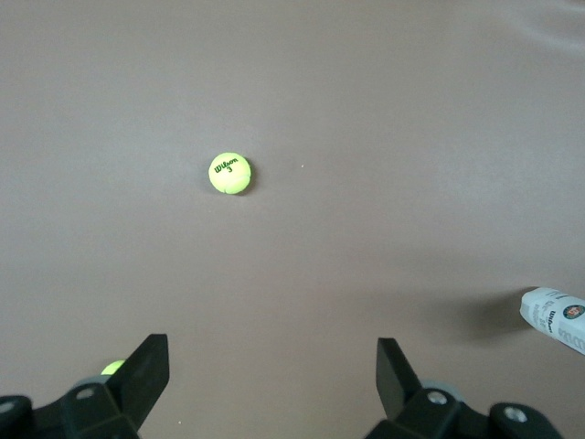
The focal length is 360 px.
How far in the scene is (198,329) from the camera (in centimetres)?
65.1

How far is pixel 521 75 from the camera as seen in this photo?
0.599 m

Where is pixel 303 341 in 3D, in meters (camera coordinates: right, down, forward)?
(0.014, 0.215, 0.644)

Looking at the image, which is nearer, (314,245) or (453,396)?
(453,396)

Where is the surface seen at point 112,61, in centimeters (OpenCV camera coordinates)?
(-32.5, -28.8, 62.6)

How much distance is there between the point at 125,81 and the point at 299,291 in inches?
19.14

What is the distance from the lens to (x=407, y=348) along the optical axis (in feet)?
2.091

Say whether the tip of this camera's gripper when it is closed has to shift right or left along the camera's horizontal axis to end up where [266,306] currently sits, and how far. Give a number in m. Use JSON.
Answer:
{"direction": "left", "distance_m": 0.042}

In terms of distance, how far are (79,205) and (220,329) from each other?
346 millimetres

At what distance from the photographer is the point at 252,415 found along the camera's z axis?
657mm

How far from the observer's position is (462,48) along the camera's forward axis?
0.600 metres

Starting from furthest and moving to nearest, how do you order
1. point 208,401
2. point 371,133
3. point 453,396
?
1. point 208,401
2. point 371,133
3. point 453,396

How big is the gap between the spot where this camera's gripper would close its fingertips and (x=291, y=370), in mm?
527

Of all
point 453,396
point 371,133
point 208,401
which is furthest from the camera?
point 208,401

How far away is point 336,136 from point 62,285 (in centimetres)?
57.5

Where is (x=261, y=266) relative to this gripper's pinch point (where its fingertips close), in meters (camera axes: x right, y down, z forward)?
(-0.050, 0.015, 0.474)

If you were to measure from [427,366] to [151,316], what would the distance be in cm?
51.3

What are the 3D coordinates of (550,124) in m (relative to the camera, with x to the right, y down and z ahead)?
(0.438, -0.169, 0.602)

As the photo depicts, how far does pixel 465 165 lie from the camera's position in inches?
24.11

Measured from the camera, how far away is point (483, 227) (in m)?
0.618

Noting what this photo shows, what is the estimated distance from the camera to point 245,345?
64.9 centimetres

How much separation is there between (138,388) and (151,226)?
0.562 metres

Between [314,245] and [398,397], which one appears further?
[314,245]

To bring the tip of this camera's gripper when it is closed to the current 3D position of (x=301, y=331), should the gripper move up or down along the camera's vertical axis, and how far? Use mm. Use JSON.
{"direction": "down", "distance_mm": 134}

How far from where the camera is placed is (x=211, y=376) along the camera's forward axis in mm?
655

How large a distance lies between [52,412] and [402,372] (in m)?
0.110
